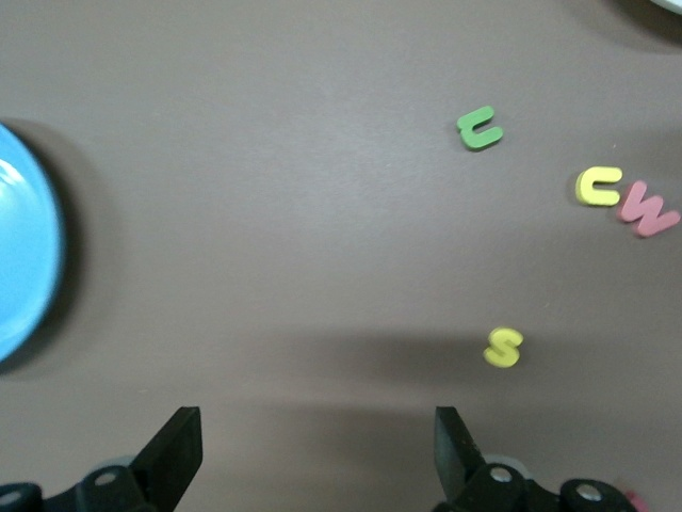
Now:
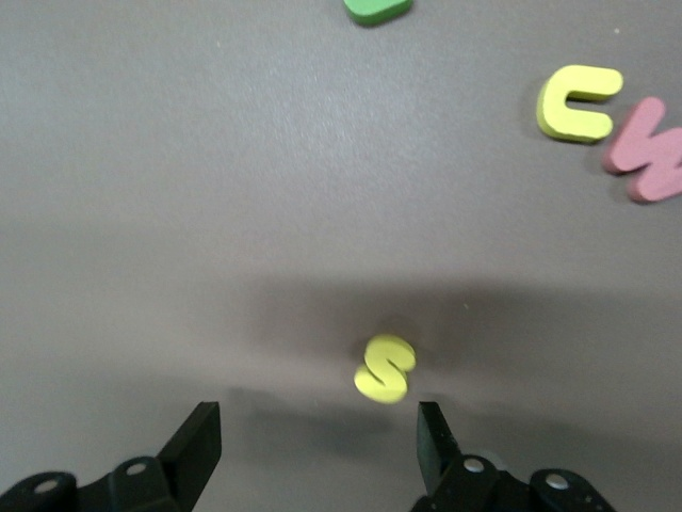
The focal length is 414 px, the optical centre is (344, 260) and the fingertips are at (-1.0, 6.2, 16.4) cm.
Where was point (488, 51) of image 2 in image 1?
[545, 161]
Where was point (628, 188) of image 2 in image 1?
[632, 230]
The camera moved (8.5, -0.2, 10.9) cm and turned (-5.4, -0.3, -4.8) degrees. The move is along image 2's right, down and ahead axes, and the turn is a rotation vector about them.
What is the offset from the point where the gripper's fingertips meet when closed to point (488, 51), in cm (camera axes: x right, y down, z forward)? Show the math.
Match in image 1: (545, 161)
Lens distortion: small
Without the rotation = (545, 161) rotated by (5.4, 0.3, 4.8) degrees = (562, 136)
Parallax in y = 136 - 51 = 85 px
Pixels from centre = 136 - 260 = -124 px
Depth = (focal length × move down - pixels from centre × move ahead) / parallax = (414 × (-0.2) - (-124) × 10.9) / 85 = (-82.8 - (-1351.6)) / 85 = 1268.8 / 85 = 14.9 cm
Right of the camera = (x - centre x) × depth / focal length = (488 - 344) × 14.9 / 414 = 5.2 cm
Down from the camera = (y - centre y) × depth / focal length = (51 - 260) × 14.9 / 414 = -7.5 cm
Offset = (right, down, depth) - fingertips = (5.2, -7.5, 14.9) - (-1.0, 6.2, 16.4) = (6.2, -13.7, -1.5) cm
If I closed now, would that point be between the fingertips? no
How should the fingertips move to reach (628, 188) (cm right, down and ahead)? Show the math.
Match in image 1: (632, 230)
Lens distortion: small
Without the rotation = (632, 230) rotated by (5.4, 0.3, 4.8) degrees = (641, 215)
Parallax in y = 215 - 188 = 27 px
Pixels from centre = 215 - 260 = -45 px
Depth = (focal length × move down - pixels from centre × move ahead) / parallax = (414 × (-0.2) - (-45) × 10.9) / 27 = (-82.8 - (-490.5)) / 27 = 407.7 / 27 = 15.1 cm
Right of the camera ≈ 10.5 cm
Down from the camera ≈ -2.7 cm
Offset = (right, down, depth) - fingertips = (10.5, -2.7, 15.1) - (-1.0, 6.2, 16.4) = (11.5, -8.9, -1.3) cm
If I closed now, would that point be between the fingertips? no
